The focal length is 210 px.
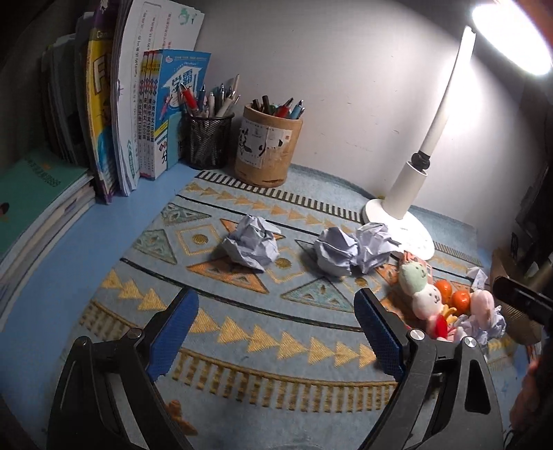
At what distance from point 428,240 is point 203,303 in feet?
1.266

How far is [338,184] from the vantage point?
1.346 ft

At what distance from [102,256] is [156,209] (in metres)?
0.101

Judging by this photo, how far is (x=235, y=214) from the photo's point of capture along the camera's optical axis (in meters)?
0.285

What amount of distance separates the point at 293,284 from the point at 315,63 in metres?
0.354

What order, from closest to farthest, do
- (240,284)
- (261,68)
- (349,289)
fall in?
(240,284) < (349,289) < (261,68)

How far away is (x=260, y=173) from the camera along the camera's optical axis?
33.0cm

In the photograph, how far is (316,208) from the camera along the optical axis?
1.110ft

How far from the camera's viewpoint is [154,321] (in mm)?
75

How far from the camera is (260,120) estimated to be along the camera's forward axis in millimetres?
276

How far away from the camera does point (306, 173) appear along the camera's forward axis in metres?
0.411

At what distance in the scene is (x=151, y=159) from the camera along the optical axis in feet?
0.915

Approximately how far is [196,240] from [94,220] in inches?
6.26

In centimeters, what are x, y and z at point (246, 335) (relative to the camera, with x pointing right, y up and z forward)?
(-2.4, -9.2, 17.0)

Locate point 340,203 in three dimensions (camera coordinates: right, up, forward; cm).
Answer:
(12.0, 5.0, 36.8)

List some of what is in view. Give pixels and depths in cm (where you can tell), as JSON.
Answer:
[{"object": "bamboo pen holder", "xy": [265, 147], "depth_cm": 30.0}, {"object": "mesh pen cup", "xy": [206, 140]}]

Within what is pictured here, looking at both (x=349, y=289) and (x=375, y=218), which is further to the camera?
(x=375, y=218)

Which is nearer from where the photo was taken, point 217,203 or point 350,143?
point 217,203
